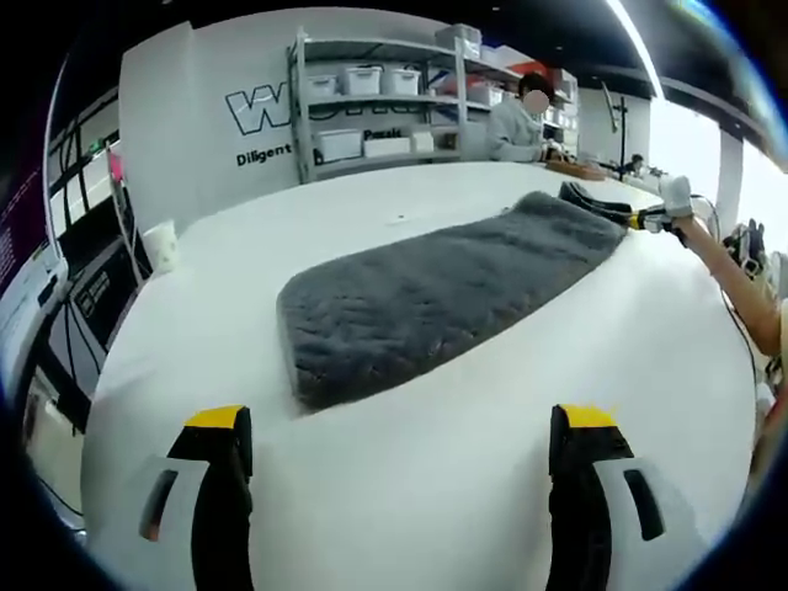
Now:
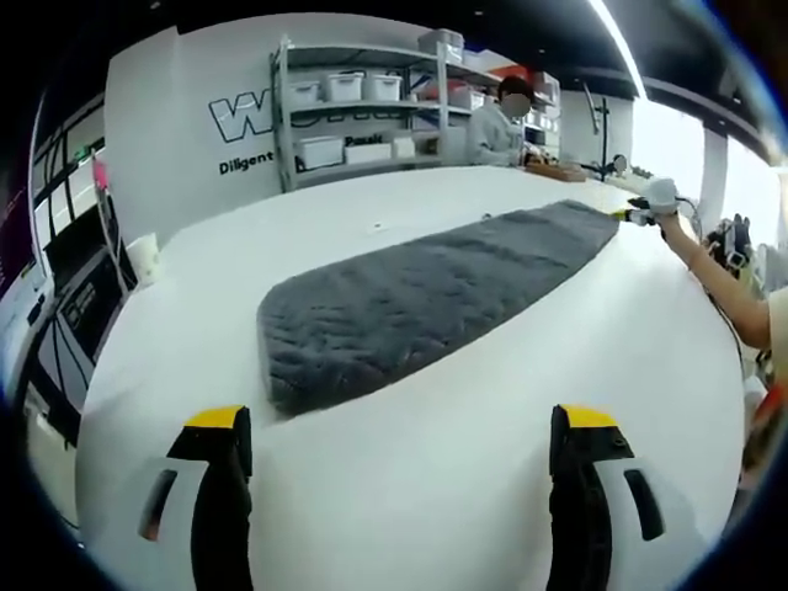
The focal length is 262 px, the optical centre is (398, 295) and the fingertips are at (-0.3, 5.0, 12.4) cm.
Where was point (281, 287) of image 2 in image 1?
[301, 277]
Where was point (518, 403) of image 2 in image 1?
[532, 399]
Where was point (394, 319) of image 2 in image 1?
[422, 309]
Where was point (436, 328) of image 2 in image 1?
[465, 318]
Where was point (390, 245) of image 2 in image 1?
[413, 236]
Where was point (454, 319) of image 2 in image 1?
[482, 310]
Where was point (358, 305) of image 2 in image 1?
[384, 295]
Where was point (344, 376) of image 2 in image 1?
[374, 367]
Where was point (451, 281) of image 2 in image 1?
[476, 272]
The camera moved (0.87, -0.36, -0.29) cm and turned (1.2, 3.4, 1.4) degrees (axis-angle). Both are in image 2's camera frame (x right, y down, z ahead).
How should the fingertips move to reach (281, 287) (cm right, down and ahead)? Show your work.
In image 1: (301, 277)
Lens distortion: small
Corrected for the turn = (301, 277) rotated by (-1.2, -3.4, -1.4) degrees = (283, 285)
Shift in x = 283 - 281 = 2 px, too small to triangulate
Depth ~ 25.3 cm
Right of the camera ~ -12.2 cm
Down from the camera ~ -0.8 cm
From the fingertips = (right, down, depth) - fingertips = (-12.2, -0.8, 25.3) - (-0.3, 5.0, 12.4) = (-11.9, -5.8, 12.9) cm
Between the fingers? no
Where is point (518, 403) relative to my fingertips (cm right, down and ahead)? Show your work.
In image 1: (532, 399)
Lens distortion: too large to triangulate
Depth ~ 13.8 cm
Right of the camera ~ 7.4 cm
Down from the camera ~ 6.6 cm
From the fingertips = (right, down, depth) - fingertips = (7.4, 6.6, 13.8) - (-0.3, 5.0, 12.4) = (7.7, 1.6, 1.4) cm
Between the fingers? no
